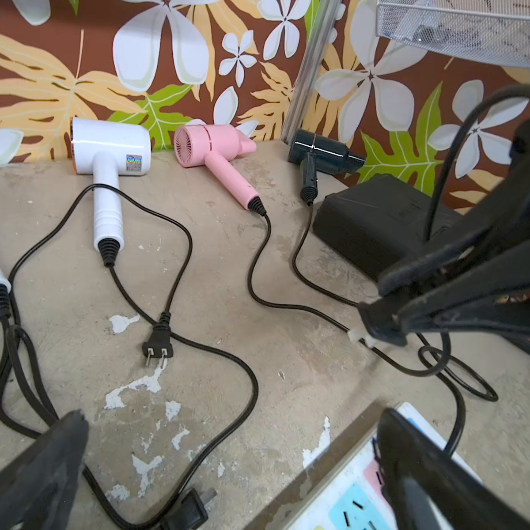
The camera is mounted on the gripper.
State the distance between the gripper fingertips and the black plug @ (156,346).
Roughly 19.3 centimeters
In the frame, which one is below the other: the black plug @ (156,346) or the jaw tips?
The jaw tips
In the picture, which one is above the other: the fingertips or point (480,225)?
Point (480,225)
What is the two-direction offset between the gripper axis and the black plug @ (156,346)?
Left: 7.2 centimeters, down: 10.2 centimeters
